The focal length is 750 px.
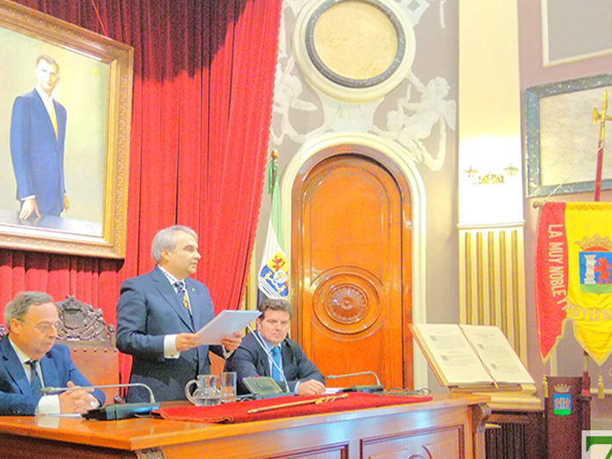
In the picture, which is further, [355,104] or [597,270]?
[355,104]

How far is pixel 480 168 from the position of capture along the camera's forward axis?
6509 millimetres

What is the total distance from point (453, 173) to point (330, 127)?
1.15 meters

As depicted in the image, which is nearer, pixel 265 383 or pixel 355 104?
pixel 265 383

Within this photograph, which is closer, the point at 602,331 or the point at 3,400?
the point at 3,400

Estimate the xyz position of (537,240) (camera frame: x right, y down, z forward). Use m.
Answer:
(1.72, 0.08, 5.71)

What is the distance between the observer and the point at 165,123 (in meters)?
5.03

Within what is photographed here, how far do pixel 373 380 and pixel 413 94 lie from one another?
2.56 m

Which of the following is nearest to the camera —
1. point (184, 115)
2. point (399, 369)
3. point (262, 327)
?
point (262, 327)

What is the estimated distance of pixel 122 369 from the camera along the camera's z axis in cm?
463

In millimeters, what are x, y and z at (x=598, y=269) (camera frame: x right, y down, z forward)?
(2120, 289, 5615)

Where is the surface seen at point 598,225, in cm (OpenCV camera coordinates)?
(213, -3, 564)

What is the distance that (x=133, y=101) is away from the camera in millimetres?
4892

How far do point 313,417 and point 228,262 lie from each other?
2425 millimetres

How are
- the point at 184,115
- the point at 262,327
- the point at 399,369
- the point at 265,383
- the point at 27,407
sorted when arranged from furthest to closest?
the point at 399,369
the point at 184,115
the point at 262,327
the point at 265,383
the point at 27,407

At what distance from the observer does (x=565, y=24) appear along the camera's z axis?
259 inches

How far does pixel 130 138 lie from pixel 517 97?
348cm

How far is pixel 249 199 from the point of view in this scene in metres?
4.80

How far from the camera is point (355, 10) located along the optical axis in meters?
6.84

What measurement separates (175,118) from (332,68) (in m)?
2.09

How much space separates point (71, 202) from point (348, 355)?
297 centimetres

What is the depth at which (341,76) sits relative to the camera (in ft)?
21.9

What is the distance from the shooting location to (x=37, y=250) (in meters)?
4.15
